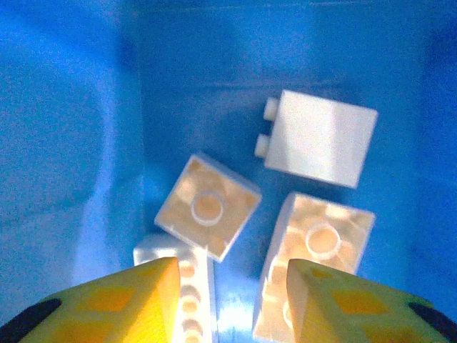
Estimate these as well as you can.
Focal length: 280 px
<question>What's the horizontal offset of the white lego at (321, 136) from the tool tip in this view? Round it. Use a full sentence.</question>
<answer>Lining my fingers up with the white lego at (321, 136) takes a sideways move of 0.04 meters to the right.</answer>
